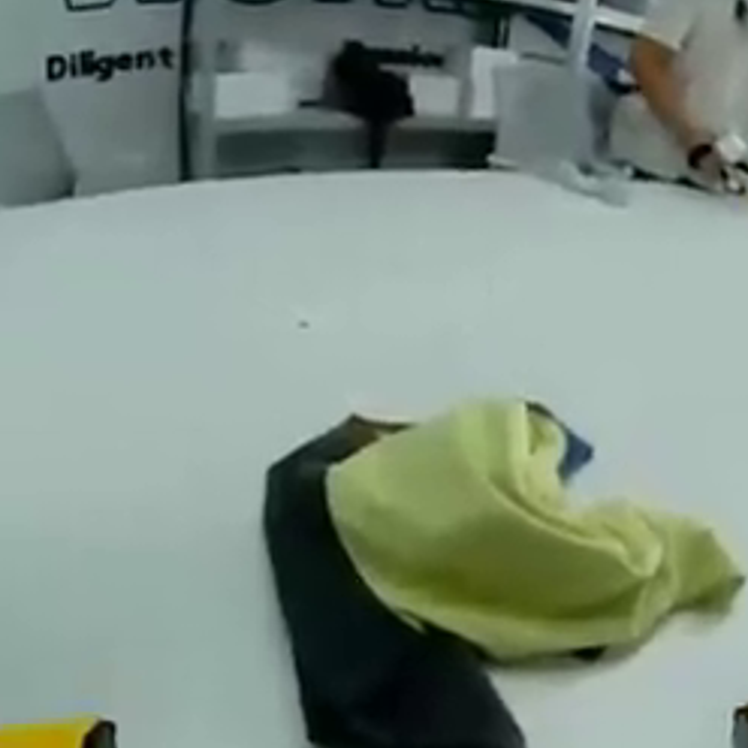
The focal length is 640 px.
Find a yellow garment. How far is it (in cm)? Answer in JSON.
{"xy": [456, 526], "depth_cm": 31.2}
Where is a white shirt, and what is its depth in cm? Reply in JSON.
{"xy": [731, 49], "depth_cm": 129.3}
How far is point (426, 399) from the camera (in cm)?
50.3
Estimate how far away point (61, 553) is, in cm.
32.8
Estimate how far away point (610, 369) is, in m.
0.58
